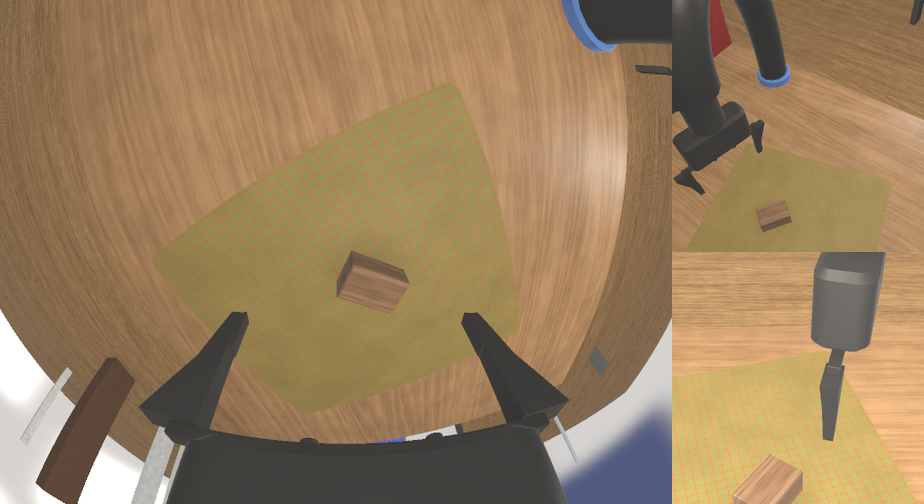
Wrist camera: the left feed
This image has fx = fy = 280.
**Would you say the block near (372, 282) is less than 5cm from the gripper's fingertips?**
Nope

